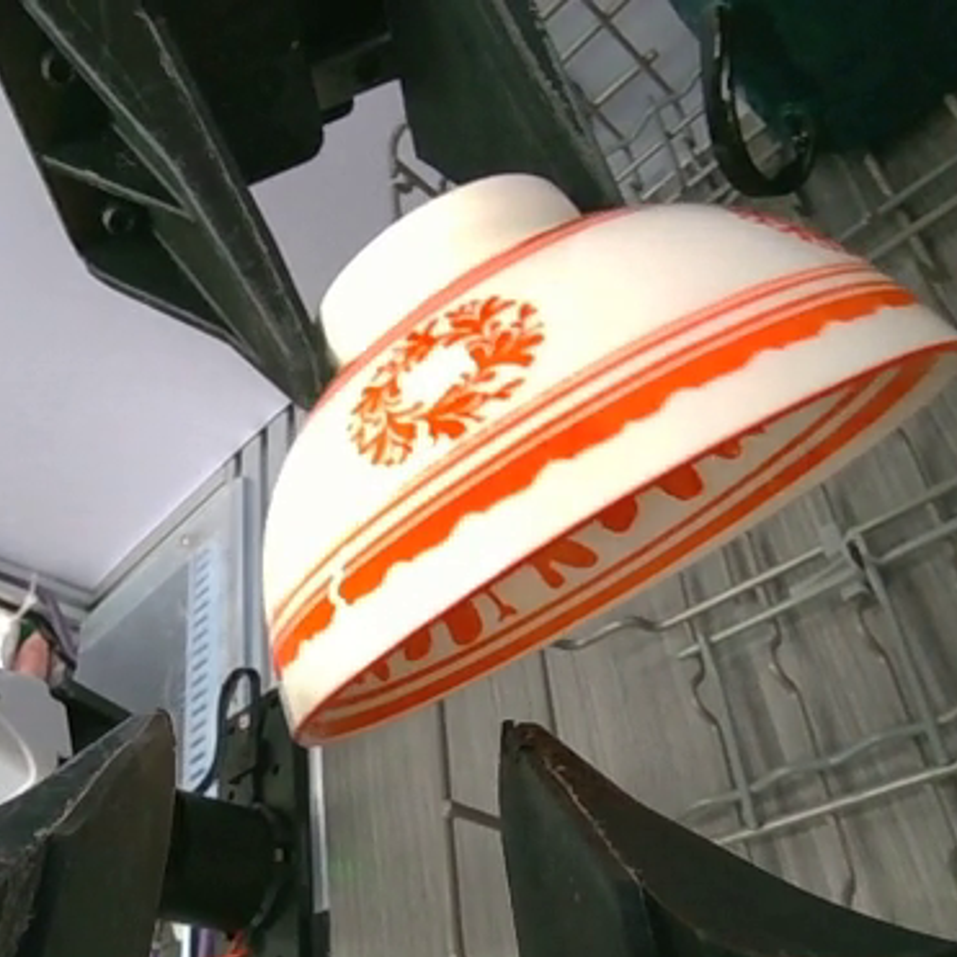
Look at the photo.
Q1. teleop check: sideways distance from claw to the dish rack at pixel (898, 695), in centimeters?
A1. Right 16.7 cm

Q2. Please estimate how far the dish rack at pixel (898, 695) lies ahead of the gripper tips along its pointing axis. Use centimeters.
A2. 9.4 cm

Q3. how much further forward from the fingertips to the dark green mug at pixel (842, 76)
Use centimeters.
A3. 28.4 cm

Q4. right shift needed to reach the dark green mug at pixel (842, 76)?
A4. Yep

